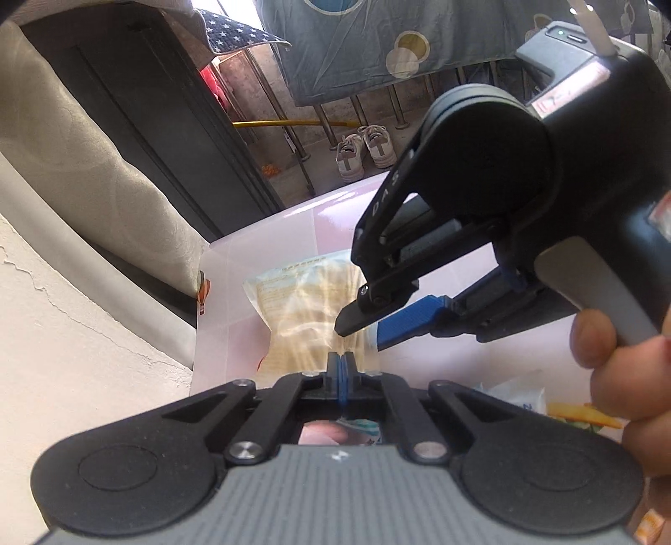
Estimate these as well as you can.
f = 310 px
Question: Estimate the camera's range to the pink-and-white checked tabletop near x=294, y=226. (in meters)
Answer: From the lens, the pink-and-white checked tabletop near x=294, y=226 is about 0.308 m away.

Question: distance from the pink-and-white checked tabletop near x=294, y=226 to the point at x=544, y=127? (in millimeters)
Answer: The Euclidean distance from the pink-and-white checked tabletop near x=294, y=226 to the point at x=544, y=127 measures 266 mm.

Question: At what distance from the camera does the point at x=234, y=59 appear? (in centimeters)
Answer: The camera sees the point at x=234, y=59 at a depth of 96.5 cm.

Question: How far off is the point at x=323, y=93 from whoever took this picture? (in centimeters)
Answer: Measured from the camera, the point at x=323, y=93 is 101.3 cm away.

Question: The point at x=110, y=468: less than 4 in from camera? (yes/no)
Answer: Yes

